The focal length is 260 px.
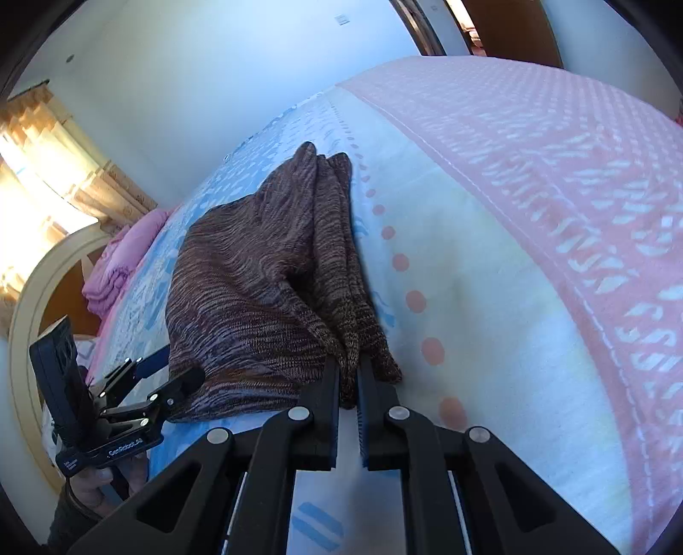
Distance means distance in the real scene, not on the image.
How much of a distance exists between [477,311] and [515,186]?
0.099 m

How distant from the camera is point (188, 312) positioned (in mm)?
181

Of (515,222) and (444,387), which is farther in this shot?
(515,222)

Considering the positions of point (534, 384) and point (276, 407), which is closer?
point (534, 384)

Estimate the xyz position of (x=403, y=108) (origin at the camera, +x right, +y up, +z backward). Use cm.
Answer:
(9.2, 29.0, -32.8)

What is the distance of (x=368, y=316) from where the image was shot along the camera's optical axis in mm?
132

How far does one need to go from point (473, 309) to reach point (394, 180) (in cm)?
14.9

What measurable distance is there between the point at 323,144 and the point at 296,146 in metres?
0.107

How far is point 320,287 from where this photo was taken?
0.497 feet

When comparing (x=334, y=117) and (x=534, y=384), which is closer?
(x=534, y=384)

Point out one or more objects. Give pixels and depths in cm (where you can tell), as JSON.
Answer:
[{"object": "headboard", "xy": [34, 308]}, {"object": "garment", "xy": [239, 290], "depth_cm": 17.7}]

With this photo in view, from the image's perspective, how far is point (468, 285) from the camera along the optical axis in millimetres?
128

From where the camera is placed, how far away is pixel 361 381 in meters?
0.098

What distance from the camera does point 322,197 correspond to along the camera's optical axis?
0.214 meters

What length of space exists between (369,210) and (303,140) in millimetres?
361

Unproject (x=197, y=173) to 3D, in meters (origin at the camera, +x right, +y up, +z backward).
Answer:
(-1.315, 1.078, -1.903)

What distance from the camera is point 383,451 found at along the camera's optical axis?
0.213 feet

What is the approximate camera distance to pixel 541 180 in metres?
0.130
